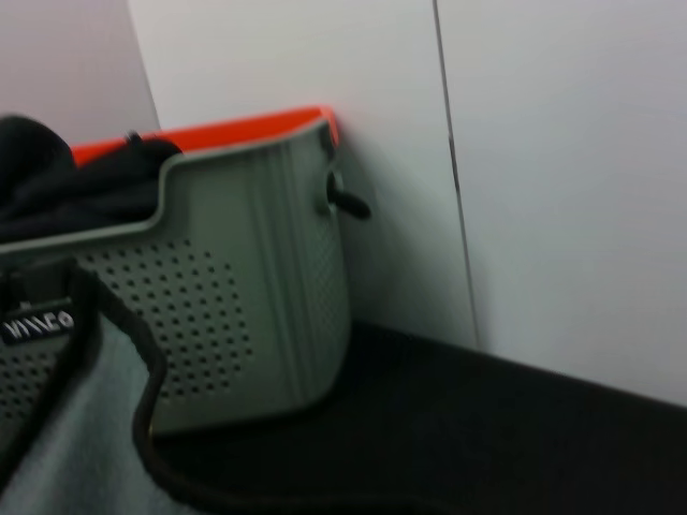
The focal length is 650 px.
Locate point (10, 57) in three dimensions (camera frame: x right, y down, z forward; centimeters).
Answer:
(-32.8, -19.5, 63.2)

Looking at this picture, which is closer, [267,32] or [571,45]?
[571,45]

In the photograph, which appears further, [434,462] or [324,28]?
[324,28]

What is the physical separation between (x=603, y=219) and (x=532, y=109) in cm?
8.3

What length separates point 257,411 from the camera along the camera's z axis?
0.45 metres

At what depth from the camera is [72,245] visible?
0.38 metres

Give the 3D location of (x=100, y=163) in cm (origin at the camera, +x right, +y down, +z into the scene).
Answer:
(-16.2, -6.2, 42.4)

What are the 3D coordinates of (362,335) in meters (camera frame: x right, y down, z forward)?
(0.010, 0.067, 0.575)

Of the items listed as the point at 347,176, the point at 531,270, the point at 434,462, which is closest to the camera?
the point at 434,462

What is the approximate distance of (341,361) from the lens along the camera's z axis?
0.51 meters

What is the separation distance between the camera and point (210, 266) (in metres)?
0.41

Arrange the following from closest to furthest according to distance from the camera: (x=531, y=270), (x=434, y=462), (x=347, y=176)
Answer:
1. (x=434, y=462)
2. (x=531, y=270)
3. (x=347, y=176)

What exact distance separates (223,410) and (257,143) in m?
0.18

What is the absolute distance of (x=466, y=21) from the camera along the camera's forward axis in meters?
0.43

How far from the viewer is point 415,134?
505 millimetres

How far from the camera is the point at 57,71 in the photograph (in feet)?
2.19

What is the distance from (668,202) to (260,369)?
0.27m

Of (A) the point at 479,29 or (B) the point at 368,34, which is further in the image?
(B) the point at 368,34

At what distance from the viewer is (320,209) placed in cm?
46.9

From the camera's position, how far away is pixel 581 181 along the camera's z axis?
413 millimetres

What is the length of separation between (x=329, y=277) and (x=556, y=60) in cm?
21.7

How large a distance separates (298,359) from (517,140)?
20.9cm

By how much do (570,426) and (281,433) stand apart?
0.602ft
